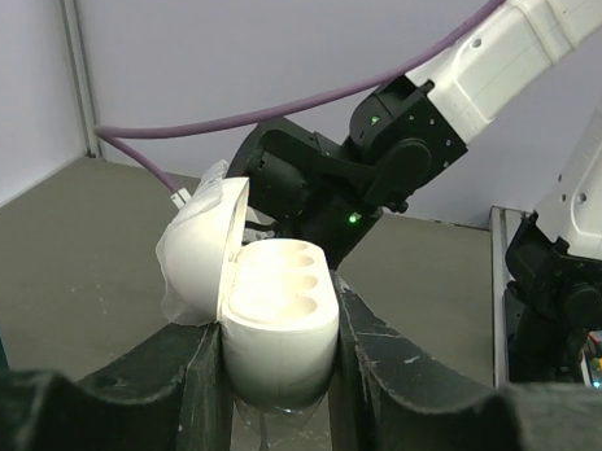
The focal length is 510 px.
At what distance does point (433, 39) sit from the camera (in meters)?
0.698

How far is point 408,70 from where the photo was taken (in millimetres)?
377

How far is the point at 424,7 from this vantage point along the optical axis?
26.83 inches

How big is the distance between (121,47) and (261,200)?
614 mm

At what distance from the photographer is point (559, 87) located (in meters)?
0.693

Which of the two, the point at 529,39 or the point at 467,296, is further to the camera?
the point at 467,296

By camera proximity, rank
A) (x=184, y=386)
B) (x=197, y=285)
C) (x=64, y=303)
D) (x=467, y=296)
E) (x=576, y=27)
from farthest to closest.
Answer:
1. (x=467, y=296)
2. (x=64, y=303)
3. (x=576, y=27)
4. (x=197, y=285)
5. (x=184, y=386)

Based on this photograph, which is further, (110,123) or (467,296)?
(110,123)

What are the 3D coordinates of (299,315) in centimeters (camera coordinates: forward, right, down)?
(9.9, 0.0, 1.7)

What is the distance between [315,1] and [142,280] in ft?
1.490

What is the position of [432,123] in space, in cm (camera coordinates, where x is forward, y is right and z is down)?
(35.1, 9.0, -7.0)

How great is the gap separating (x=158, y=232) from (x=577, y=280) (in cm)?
51.2

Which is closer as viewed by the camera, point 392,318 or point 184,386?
point 184,386

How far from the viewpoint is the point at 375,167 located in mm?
359

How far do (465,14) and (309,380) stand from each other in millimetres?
686

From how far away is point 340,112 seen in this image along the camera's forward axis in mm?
786

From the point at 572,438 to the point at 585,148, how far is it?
0.451m

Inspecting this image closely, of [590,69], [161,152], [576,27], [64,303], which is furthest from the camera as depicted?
[161,152]

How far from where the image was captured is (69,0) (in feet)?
2.658

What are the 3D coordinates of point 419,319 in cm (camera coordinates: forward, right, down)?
(58.1, 13.4, 10.6)

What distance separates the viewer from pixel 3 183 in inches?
30.54

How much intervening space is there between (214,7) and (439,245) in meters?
0.486

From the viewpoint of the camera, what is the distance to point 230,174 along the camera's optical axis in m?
0.372
